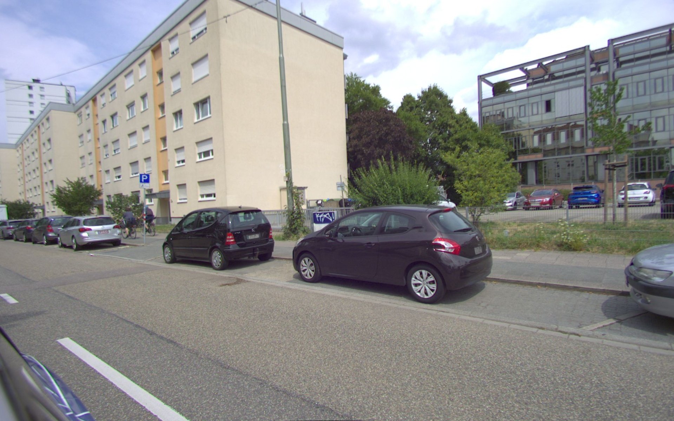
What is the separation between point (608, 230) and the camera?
31.9ft

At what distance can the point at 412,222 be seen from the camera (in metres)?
5.45

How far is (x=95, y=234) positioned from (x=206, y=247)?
940cm

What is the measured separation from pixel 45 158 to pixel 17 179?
3124 cm

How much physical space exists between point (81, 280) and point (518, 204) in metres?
10.9

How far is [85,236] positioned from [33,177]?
191ft

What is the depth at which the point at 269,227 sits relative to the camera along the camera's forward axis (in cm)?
947

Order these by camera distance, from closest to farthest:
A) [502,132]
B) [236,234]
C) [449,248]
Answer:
[449,248], [236,234], [502,132]

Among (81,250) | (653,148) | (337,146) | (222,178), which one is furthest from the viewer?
(653,148)

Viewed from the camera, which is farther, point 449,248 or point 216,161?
point 216,161

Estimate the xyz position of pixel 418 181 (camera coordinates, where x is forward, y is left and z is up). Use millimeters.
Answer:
(13652, -3370, 1056)

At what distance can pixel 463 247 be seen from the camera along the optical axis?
17.1 ft

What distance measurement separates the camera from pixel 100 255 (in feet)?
42.4

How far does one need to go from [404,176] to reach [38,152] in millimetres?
62718

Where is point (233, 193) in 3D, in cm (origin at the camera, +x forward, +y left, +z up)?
(2315, 648, 100)

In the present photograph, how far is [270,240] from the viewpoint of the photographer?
31.0ft

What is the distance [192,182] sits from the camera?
25.9 m

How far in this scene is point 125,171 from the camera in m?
35.4

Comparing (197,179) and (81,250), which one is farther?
(197,179)

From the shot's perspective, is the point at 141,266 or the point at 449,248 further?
the point at 141,266

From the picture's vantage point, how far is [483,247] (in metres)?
5.45

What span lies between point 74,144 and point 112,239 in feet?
137

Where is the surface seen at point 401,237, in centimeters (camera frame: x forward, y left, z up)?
(551, -110, -43)
